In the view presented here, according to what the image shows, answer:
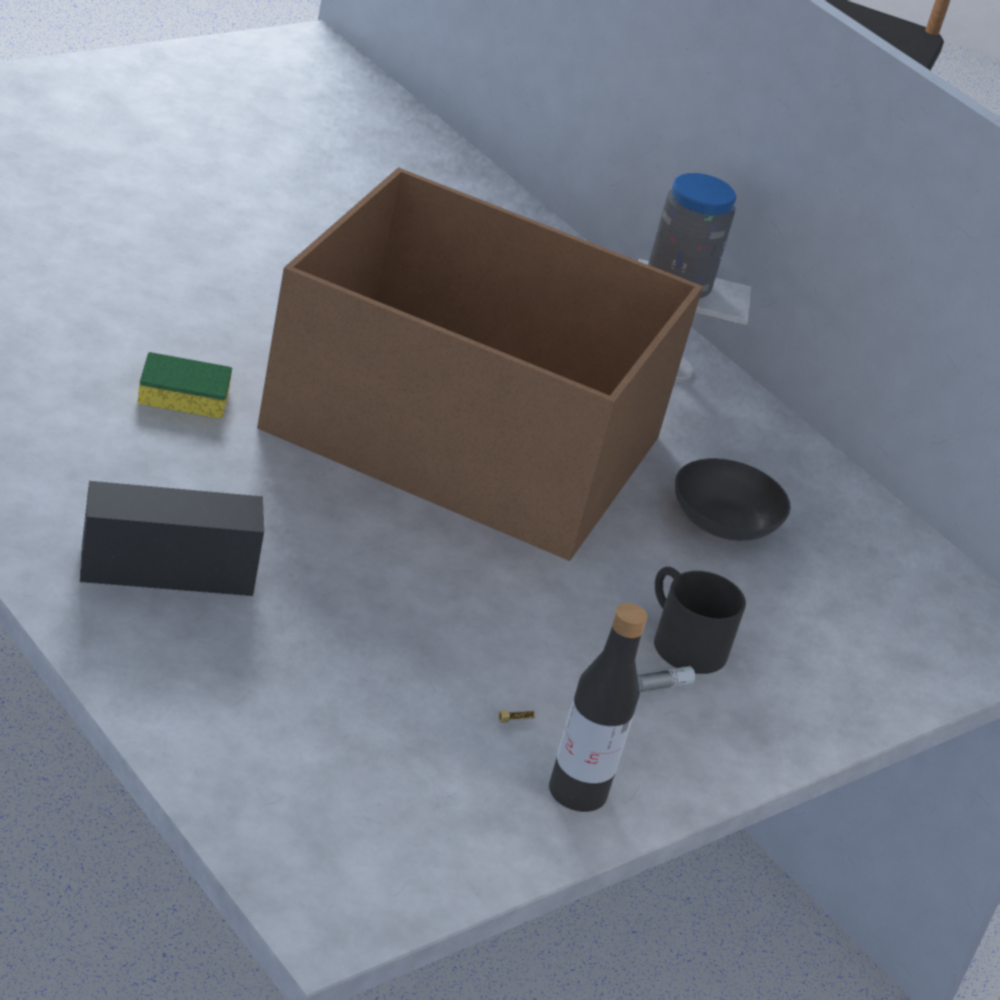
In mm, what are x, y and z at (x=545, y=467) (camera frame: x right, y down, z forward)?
(50, -36, 2499)

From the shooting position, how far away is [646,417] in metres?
2.648

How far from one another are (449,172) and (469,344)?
2.684ft

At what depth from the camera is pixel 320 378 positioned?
8.402 feet

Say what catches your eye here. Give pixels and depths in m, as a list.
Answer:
- jar (694,229): 2.750 m
- mug (697,619): 2.393 m

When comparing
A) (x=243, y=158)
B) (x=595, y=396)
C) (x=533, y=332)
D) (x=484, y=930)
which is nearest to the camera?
(x=484, y=930)

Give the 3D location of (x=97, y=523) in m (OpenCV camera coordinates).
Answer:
(-0.409, 0.024, 2.310)

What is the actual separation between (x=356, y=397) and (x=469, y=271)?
0.964 ft

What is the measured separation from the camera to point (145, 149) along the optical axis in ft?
10.171

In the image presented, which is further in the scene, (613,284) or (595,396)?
(613,284)

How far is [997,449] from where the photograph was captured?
8.651 ft

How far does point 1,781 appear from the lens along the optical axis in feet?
9.717

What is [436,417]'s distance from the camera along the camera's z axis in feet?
8.280

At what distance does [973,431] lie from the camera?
2.660m

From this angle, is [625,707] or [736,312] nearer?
[625,707]

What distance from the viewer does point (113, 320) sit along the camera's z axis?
2753 millimetres

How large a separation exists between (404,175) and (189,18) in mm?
2269

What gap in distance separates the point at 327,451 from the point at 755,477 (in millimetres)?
511
